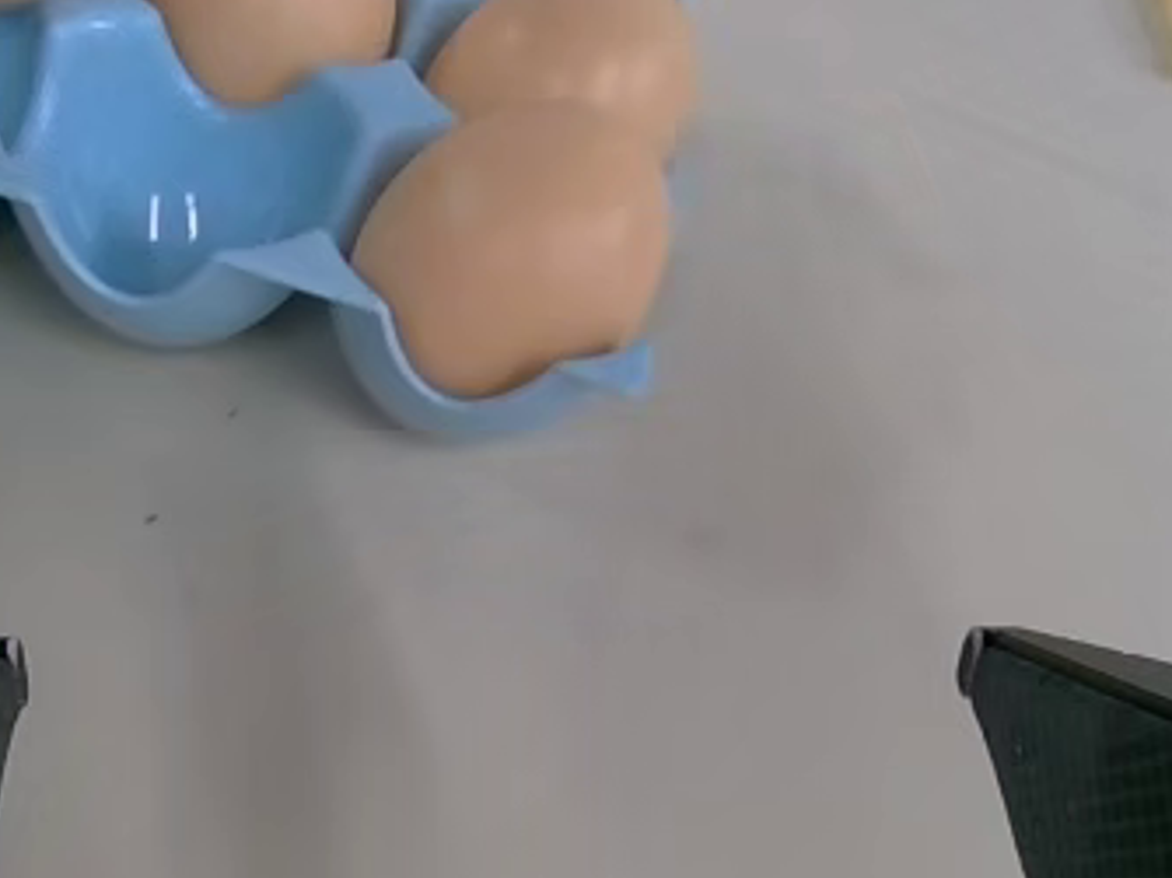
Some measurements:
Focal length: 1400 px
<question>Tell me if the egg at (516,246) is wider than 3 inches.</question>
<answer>No</answer>
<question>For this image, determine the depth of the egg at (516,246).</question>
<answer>164 millimeters</answer>
